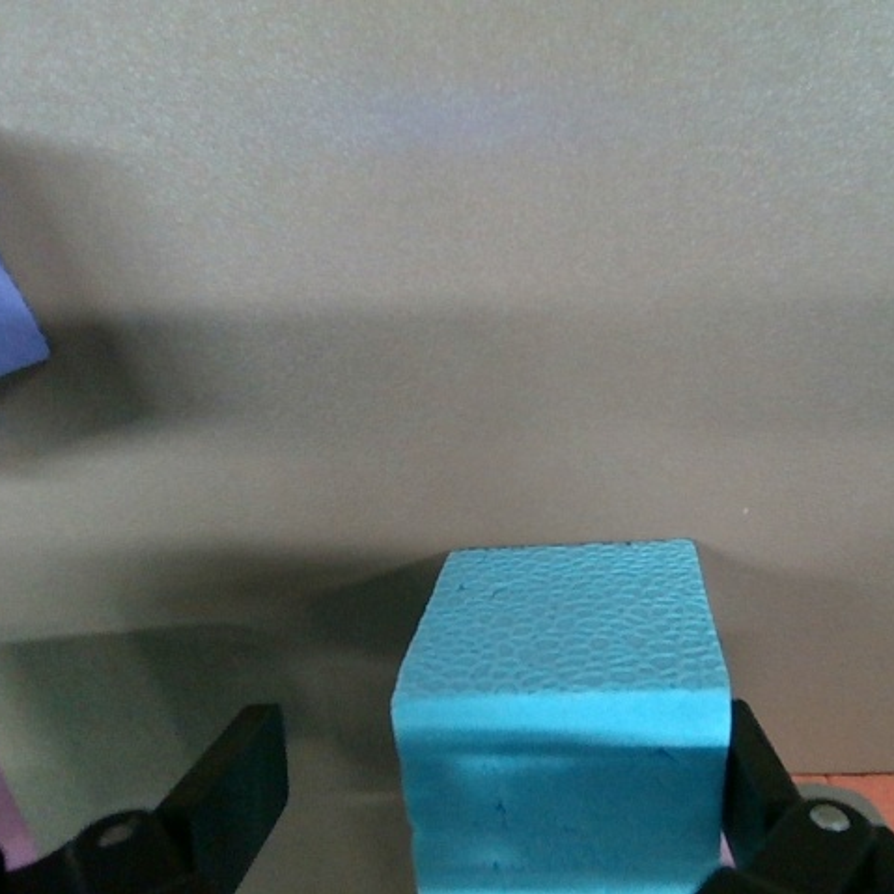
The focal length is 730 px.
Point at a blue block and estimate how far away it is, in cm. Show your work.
Location: (562, 695)
Endpoints: (394, 718), (728, 718)
Size in pixels = 728 − 394 = 334 px
Actual size ≈ 5.6 cm
Distance from the camera = focal length × actual size ÷ size in pixels = 730 × 5.6 ÷ 334 = 12.2 cm
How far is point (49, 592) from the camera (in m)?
0.193
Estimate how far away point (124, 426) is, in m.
0.176
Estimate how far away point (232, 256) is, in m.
0.161
